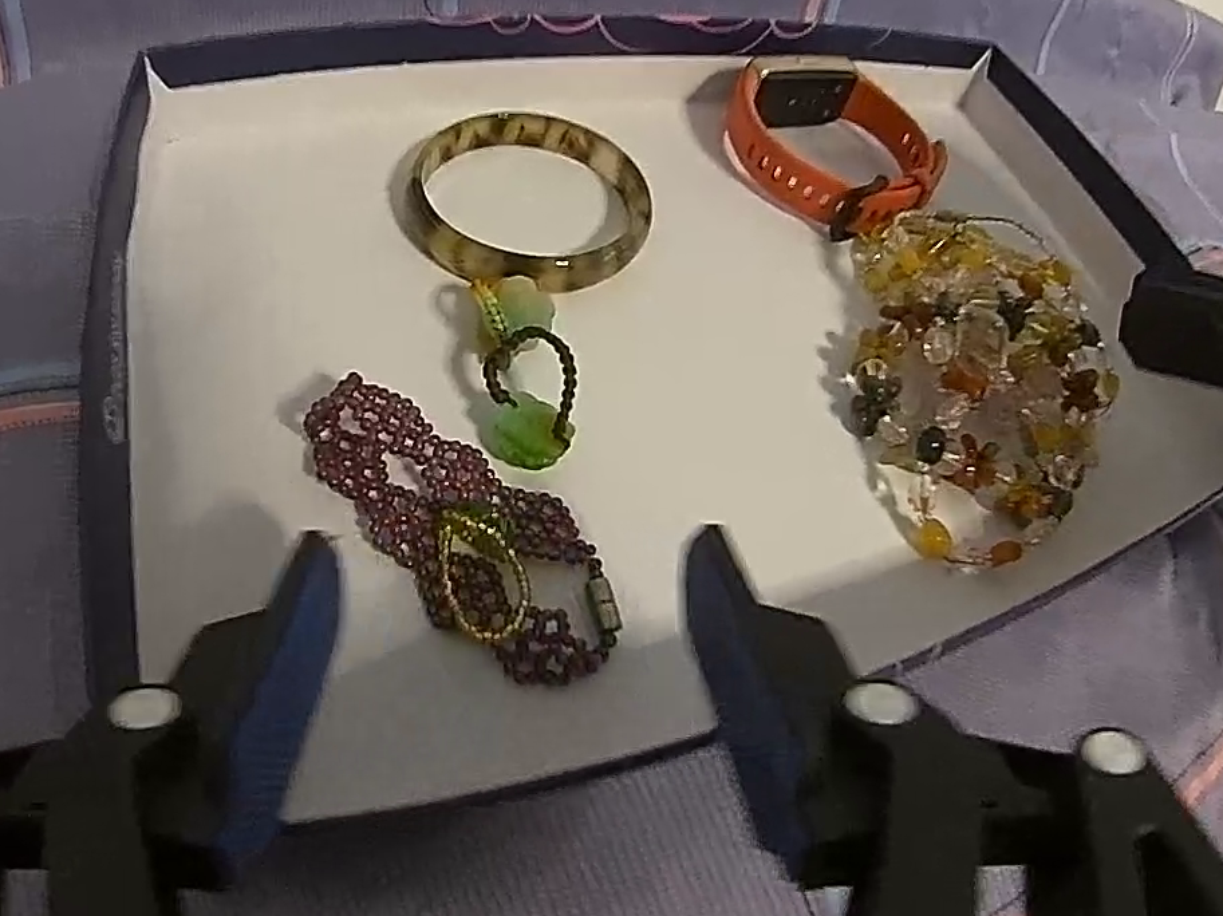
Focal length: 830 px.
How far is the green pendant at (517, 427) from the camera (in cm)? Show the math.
True size ≈ 1.7 cm
Endpoints: (487, 413), (564, 451)
Apparent size = √((564 - 487)² + (451 - 413)²) = 86 px
Distance = focal length · true size / apparent size = 830 · 1.7 / 86 = 16.4 cm
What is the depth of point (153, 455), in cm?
15.2
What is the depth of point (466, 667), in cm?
13.5
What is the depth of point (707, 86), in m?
0.244
